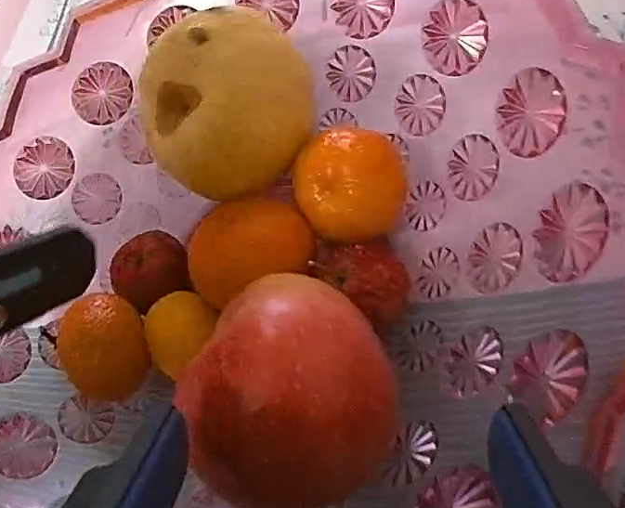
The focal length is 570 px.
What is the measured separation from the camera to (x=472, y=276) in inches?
7.14

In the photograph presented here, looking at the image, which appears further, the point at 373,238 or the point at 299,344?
the point at 373,238

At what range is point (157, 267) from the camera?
21.1 cm

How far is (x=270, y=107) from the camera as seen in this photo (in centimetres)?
18.7

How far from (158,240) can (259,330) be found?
97 millimetres

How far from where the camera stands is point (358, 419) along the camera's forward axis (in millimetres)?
133

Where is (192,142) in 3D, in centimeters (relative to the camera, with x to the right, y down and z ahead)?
(-4.2, -3.9, 19.1)

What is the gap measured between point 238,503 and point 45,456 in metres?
0.096

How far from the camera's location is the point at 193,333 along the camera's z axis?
0.194 meters

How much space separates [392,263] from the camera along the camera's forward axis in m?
0.190

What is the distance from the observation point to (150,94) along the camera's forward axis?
20.2cm

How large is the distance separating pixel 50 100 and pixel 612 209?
0.765 feet

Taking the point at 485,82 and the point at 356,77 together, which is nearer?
the point at 485,82

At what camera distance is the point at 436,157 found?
0.201 m

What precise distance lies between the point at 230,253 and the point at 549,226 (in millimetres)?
102

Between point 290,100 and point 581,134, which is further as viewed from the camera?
point 290,100

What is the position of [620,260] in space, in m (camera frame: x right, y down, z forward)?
(0.078, 0.001, 0.129)

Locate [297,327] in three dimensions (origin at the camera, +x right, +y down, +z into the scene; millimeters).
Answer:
(-4, 18, 137)

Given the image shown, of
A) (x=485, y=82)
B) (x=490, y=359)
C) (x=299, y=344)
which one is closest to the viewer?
(x=299, y=344)

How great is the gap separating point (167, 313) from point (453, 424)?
105 millimetres

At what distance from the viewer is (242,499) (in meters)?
0.135

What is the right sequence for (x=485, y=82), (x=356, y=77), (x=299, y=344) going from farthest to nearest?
(x=356, y=77) → (x=485, y=82) → (x=299, y=344)
